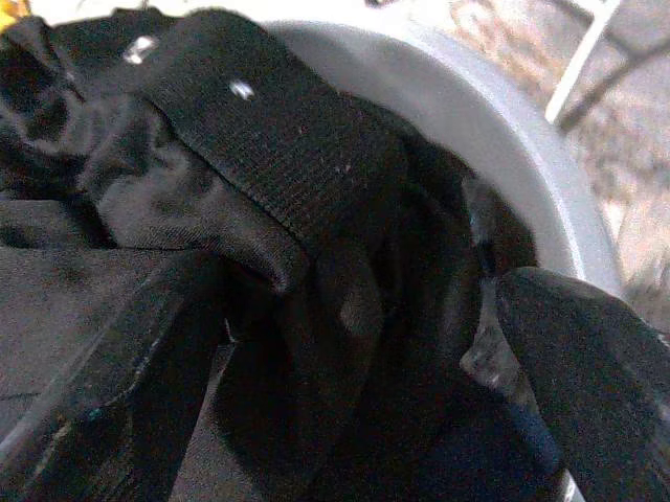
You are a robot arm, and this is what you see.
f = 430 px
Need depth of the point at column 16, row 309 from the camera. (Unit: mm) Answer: It's about 101 mm away.
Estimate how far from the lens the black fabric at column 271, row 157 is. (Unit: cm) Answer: Roughly 10.1 cm from the viewpoint.
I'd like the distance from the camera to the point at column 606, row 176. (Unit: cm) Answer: 74.3 cm from the camera.
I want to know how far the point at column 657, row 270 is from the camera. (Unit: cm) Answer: I'd estimate 68.6 cm.
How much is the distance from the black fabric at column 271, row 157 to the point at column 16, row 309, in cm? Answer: They're about 7.3 cm apart.
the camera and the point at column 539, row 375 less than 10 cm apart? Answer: yes
